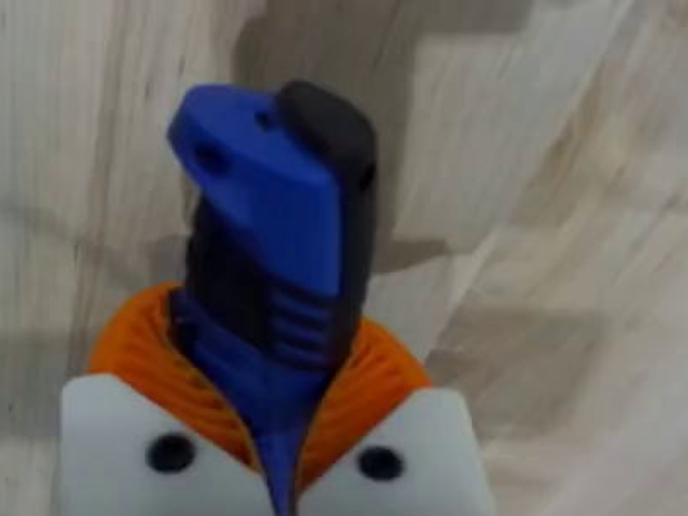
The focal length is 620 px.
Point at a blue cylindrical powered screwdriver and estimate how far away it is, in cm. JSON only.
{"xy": [268, 283], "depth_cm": 15.6}
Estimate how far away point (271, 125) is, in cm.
14.2
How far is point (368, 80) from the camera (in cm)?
18.5
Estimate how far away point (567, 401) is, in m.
0.26
